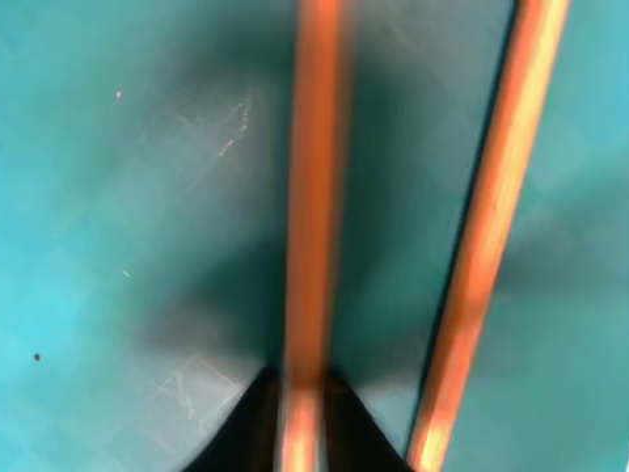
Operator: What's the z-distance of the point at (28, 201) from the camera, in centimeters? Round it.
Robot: 8 cm
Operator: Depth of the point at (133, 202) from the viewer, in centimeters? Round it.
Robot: 8 cm
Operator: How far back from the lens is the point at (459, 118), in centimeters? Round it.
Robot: 8 cm
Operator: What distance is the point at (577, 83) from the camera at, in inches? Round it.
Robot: 3 in
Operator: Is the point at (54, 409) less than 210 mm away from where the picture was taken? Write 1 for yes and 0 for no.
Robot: 1
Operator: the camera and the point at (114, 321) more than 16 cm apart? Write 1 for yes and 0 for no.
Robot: 0
